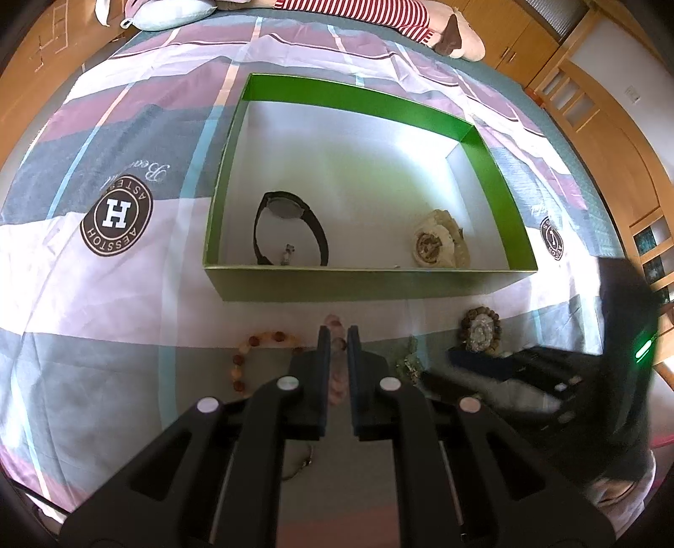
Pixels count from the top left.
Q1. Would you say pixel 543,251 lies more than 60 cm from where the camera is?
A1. No.

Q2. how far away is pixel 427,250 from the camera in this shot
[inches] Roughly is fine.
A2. 9 in.

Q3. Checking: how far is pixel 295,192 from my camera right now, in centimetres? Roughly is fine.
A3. 24 cm.

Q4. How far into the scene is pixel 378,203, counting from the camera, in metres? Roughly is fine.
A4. 0.26 m.

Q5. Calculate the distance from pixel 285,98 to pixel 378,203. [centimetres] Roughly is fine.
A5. 15 cm.

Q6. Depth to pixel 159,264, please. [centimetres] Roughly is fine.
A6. 18 cm.

